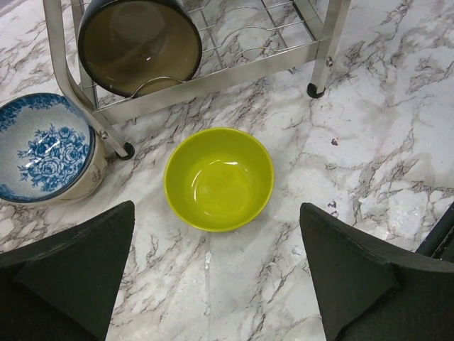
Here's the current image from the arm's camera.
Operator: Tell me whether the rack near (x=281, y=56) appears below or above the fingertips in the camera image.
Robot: Above
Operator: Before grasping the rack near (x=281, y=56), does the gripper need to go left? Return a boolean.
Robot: False
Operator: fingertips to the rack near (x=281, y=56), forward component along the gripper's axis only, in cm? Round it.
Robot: 21 cm
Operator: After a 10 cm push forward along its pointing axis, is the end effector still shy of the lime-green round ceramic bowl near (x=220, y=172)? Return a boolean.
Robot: True
